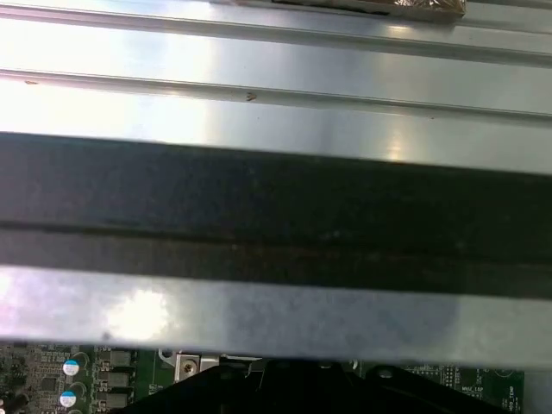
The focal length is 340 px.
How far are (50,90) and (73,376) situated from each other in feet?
0.55

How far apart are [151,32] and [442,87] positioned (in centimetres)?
18.6

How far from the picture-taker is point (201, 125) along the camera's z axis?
0.695 ft

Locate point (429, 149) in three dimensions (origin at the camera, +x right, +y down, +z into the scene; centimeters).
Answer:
(10.0, -3.9, 21.8)

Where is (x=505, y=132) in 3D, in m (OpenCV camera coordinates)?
(0.150, -0.051, 0.219)

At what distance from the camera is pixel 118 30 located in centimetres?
21.0

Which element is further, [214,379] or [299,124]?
[299,124]

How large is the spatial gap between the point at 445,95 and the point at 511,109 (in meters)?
0.04

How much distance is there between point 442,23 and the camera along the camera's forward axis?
216mm

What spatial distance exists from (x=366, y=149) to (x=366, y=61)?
5.6cm

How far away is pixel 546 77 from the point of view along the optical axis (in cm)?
21.6

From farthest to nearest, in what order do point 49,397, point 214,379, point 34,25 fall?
point 34,25 → point 49,397 → point 214,379

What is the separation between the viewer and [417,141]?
0.714 ft

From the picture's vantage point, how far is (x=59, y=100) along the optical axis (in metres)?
0.21

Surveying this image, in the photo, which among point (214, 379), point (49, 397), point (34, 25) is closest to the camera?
point (214, 379)

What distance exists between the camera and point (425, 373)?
181mm

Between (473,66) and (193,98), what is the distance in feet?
0.59

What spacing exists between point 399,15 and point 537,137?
0.12 metres

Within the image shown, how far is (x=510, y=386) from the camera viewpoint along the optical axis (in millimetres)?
182

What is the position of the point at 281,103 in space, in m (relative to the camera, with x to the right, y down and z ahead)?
(0.005, -0.068, 0.215)

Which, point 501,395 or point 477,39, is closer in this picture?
point 501,395

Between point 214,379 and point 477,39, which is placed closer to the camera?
point 214,379

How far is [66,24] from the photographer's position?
208 mm
